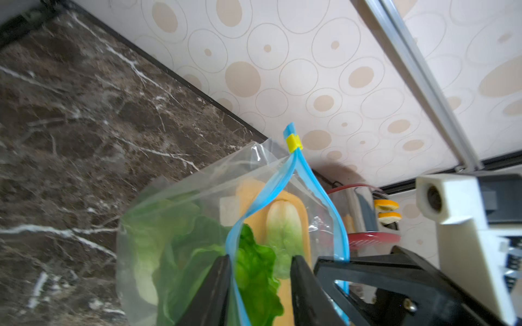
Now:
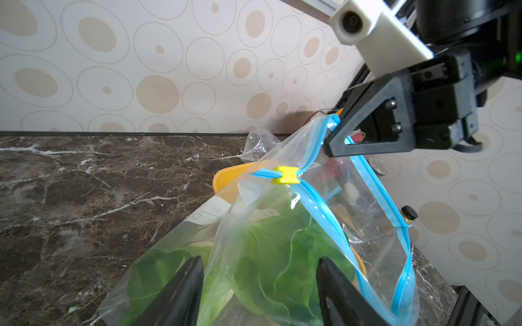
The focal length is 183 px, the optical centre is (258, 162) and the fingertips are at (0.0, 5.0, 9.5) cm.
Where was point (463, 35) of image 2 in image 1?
out of view
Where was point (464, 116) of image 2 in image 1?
out of view
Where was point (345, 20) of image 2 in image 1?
[430, 192]
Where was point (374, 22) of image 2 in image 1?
[457, 219]
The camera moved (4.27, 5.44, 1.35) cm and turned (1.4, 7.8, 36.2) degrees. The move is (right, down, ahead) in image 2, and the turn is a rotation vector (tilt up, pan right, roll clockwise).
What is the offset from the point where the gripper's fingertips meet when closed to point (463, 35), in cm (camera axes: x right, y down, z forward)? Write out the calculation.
In image 1: out of view, so can't triangulate
Depth by eye ≈ 16.7 cm
Right of the camera ≈ 18.7 cm
Down from the camera ≈ -10.9 cm
From the fingertips = (right, down, depth) − fingertips = (18.7, -10.9, 16.7) − (0.0, 5.0, 9.5) = (18.7, -15.9, 7.2) cm
Between the fingers? no
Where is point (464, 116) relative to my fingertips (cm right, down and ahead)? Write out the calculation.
In image 1: out of view, so can't triangulate
Depth by eye ≈ 14.1 cm
Right of the camera ≈ 15.9 cm
Down from the camera ≈ -3.3 cm
From the fingertips = (right, down, depth) − fingertips = (15.9, -3.3, 14.1) − (0.0, 5.0, 9.5) = (15.9, -8.3, 4.6) cm
Between the fingers? no
